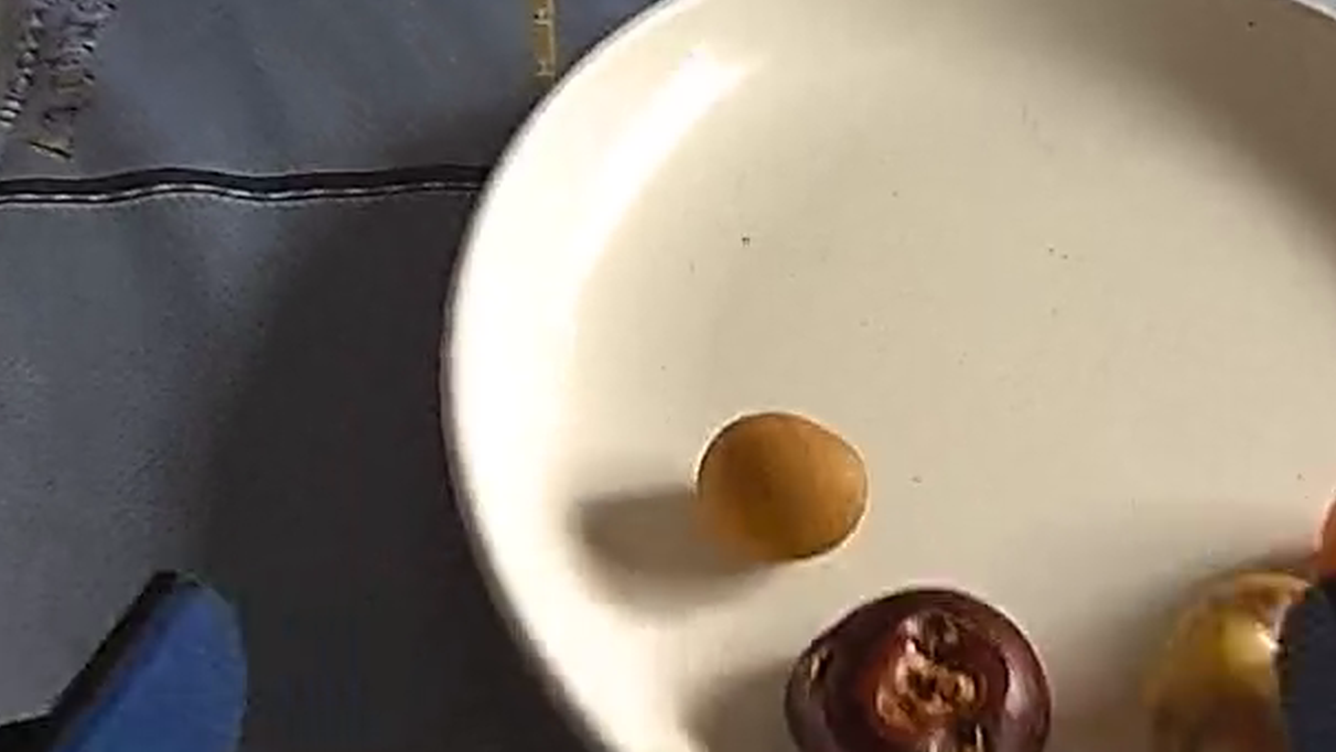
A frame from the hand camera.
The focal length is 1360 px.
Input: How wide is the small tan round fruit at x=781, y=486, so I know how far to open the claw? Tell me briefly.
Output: The real-world width of the small tan round fruit at x=781, y=486 is close to 3.0 centimetres.
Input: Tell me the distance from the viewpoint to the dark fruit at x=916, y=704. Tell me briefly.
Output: The dark fruit at x=916, y=704 has a depth from the camera of 20.2 centimetres.
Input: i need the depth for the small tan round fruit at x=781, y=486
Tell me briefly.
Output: The small tan round fruit at x=781, y=486 lies at roughly 22.9 centimetres from the camera.
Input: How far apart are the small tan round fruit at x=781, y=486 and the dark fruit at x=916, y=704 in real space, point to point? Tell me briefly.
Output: Straight-line distance, the small tan round fruit at x=781, y=486 to the dark fruit at x=916, y=704: 4.5 centimetres.
